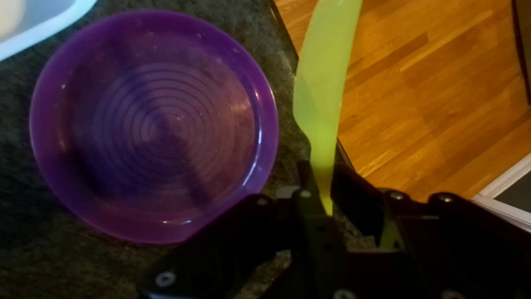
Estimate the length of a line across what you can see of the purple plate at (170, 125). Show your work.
True size ≈ 19.3 cm
Edge pixels: (50, 188), (251, 57)
Size in pixels = √((251 - 50)² + (188 - 57)²) = 240 px
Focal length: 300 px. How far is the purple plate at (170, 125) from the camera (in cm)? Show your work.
Distance from the camera = focal length × true size / size in pixels = 300 × 19.3 / 240 = 24.1 cm
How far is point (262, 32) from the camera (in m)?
0.273
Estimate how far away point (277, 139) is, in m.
0.285
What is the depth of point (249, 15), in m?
0.266
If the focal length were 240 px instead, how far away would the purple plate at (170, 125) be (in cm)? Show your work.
Distance from the camera = focal length × true size / size in pixels = 240 × 19.3 / 240 = 19.3 cm
